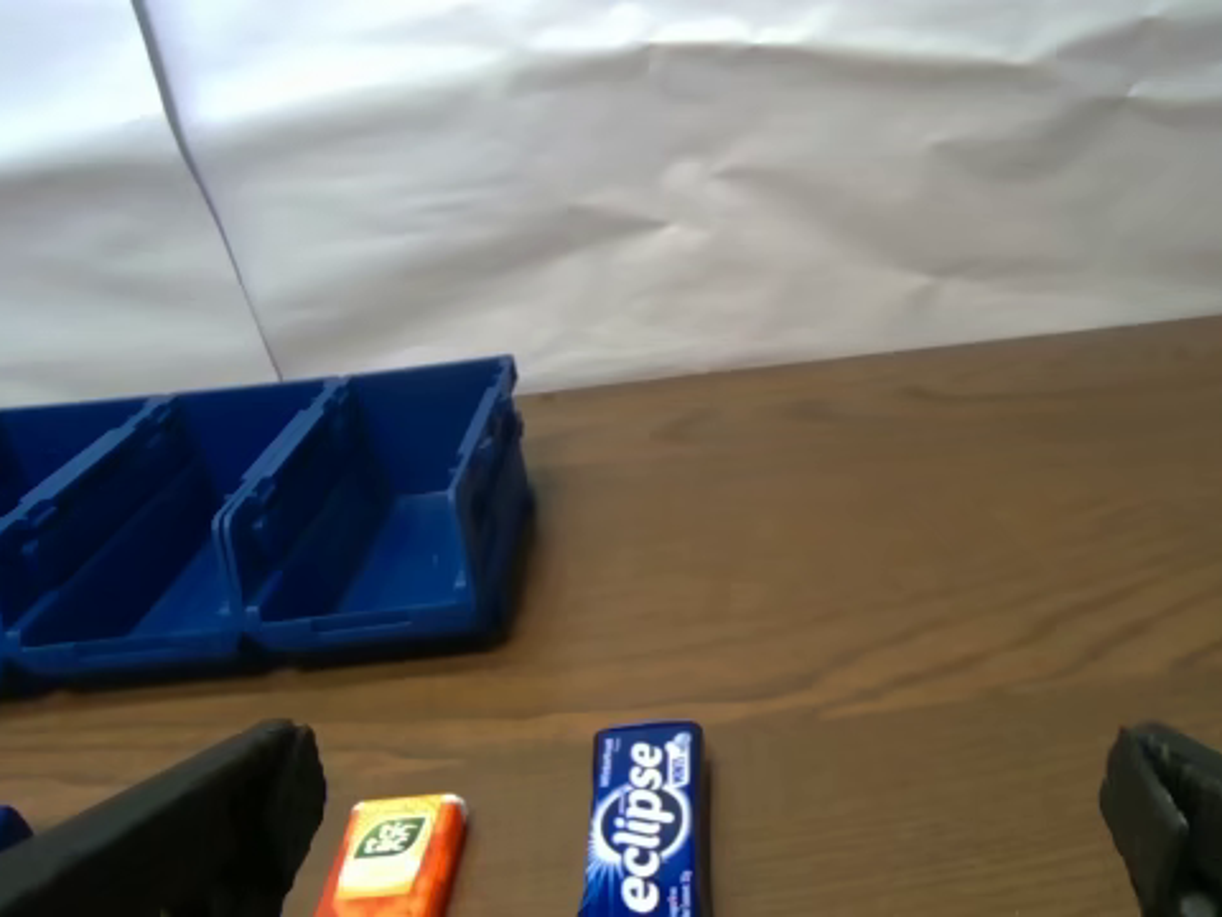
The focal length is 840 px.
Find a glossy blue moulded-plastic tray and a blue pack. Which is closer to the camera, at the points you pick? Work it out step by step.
Glossy blue moulded-plastic tray: at (286, 518), depth ≈ 37.6 cm
Blue pack: at (647, 813), depth ≈ 26.6 cm
Compare the depths: 26.6 < 37.6
Closer: blue pack
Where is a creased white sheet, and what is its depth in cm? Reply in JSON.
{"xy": [647, 187], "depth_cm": 55.1}
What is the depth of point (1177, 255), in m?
0.605
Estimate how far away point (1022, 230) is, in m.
0.587
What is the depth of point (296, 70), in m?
0.501
